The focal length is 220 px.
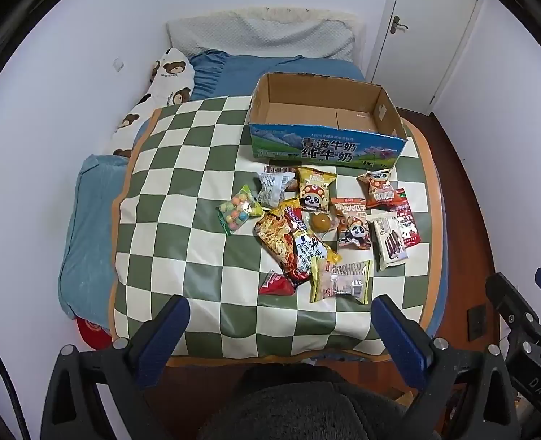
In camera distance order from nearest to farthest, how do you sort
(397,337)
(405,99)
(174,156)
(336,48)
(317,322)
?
(397,337) → (317,322) → (174,156) → (336,48) → (405,99)

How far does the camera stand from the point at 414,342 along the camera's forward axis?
0.210 ft

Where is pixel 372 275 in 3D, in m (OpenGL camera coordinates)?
(0.152, -0.082, -0.296)

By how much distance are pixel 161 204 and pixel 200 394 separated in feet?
3.375

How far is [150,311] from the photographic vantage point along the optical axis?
279mm

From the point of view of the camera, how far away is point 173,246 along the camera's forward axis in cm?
31.2

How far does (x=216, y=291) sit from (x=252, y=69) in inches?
53.25

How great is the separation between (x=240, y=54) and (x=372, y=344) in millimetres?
1717

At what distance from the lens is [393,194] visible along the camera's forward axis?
0.325 meters

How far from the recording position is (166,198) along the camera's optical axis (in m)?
0.343

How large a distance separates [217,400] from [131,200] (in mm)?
1030

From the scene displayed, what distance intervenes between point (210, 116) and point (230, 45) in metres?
1.254

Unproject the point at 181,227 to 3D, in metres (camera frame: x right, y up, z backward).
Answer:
(-0.138, -0.011, -0.323)

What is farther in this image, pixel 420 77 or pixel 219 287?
pixel 420 77

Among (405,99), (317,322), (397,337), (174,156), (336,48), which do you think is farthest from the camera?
(405,99)

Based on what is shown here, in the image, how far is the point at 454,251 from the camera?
1072mm

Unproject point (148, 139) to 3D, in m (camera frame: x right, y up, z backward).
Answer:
(-0.282, 0.187, -0.433)

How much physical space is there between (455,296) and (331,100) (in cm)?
136.6

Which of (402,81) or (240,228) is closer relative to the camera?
(240,228)

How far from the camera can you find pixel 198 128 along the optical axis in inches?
16.63

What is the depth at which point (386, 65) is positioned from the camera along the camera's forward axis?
126.2 centimetres

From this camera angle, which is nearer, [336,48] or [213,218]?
[213,218]

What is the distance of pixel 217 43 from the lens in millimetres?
1158
